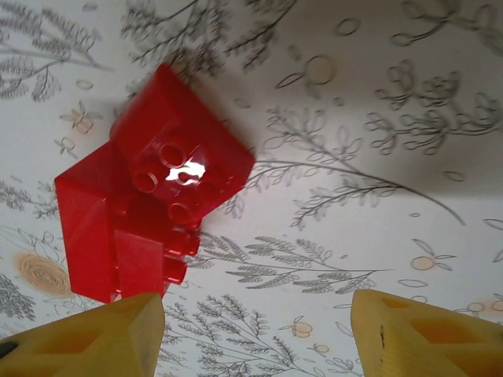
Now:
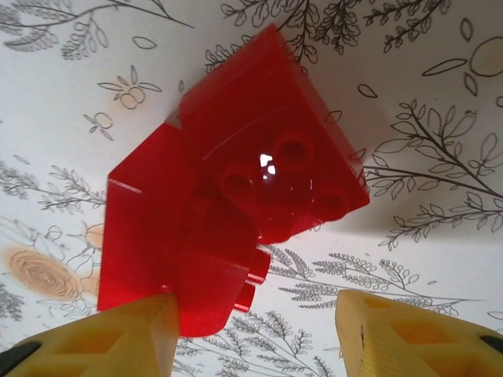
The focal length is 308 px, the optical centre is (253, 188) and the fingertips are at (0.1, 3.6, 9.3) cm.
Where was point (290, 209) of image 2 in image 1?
[188, 195]
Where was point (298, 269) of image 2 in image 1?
[235, 253]
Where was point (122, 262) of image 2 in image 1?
[77, 250]
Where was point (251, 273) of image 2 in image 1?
[173, 250]
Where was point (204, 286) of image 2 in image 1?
[136, 262]
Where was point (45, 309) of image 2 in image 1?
[51, 308]
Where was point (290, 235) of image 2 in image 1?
[197, 216]
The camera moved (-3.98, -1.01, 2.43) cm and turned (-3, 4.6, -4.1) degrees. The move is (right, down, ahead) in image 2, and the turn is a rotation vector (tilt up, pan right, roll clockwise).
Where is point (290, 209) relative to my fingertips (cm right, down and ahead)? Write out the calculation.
Match in image 1: (188, 195)
Lens distortion: small
Without the rotation = (188, 195) rotated by (3, -4.6, 4.1) degrees = (162, 173)
Shift in x = 162 - 290 = -128 px
Pixels from centre = 162 - 253 = -91 px
Depth = (focal length · move right - pixels from centre · move ahead) / shift = (308 · (-3.98) - (-91) · 2.43) / (-128) = (-1225.84 - (-221.13)) / (-128) = -1004.71 / (-128) = 7.8 cm
Right of the camera = (x - centre x) · depth / focal length = (290 - 253) · 7.8 / 308 = 0.9 cm
Down from the camera = (y - centre y) · depth / focal length = (209 - 188) · 7.8 / 308 = 0.5 cm
Offset = (right, down, depth) - fingertips = (0.9, 0.5, 7.8) - (0.1, 3.6, 9.3) = (0.8, -3.1, -1.5) cm
Between the fingers? no
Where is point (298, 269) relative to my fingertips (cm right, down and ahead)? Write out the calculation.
Match in image 1: (235, 253)
Lens distortion: small
Without the rotation = (235, 253) rotated by (3, -4.6, 4.1) degrees = (206, 234)
Shift in x = 206 - 298 = -92 px
Pixels from centre = 206 - 253 = -47 px
Depth = (focal length · move right - pixels from centre · move ahead) / shift = (308 · (-3.98) - (-47) · 2.43) / (-92) = (-1225.84 - (-114.21)) / (-92) = -1111.63 / (-92) = 12.1 cm
Right of the camera = (x - centre x) · depth / focal length = (298 - 253) · 12.1 / 308 = 1.8 cm
Down from the camera = (y - centre y) · depth / focal length = (269 - 188) · 12.1 / 308 = 3.2 cm
Offset = (right, down, depth) - fingertips = (1.8, 3.2, 12.1) - (0.1, 3.6, 9.3) = (1.7, -0.4, 2.8) cm
Between the fingers? no
